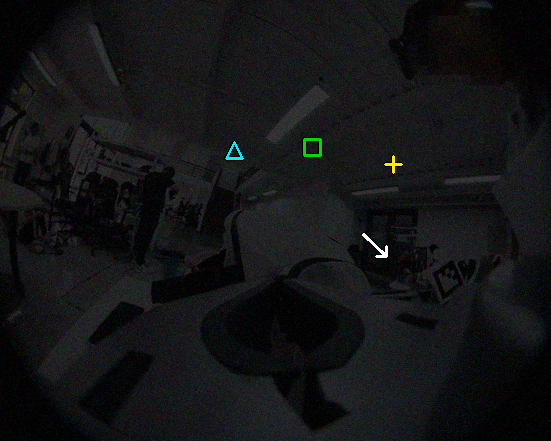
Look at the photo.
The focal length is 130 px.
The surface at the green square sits 7.2 ft from the camera.
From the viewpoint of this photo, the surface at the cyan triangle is 9.6 ft away.
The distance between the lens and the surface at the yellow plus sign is 6.8 ft.
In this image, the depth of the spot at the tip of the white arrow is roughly 11.8 ft.
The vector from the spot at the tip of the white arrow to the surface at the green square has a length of 14.1 ft.
